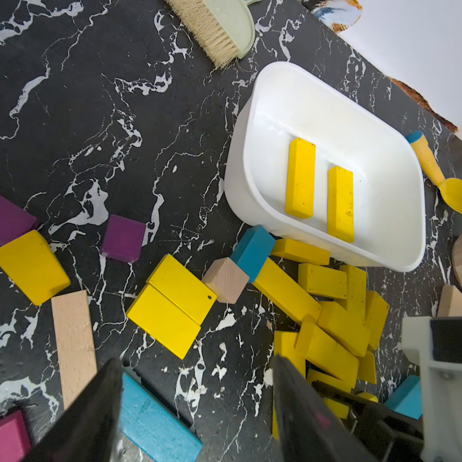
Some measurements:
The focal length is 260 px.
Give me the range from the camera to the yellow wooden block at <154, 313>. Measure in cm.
22 centimetres

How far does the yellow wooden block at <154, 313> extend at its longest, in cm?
6 centimetres

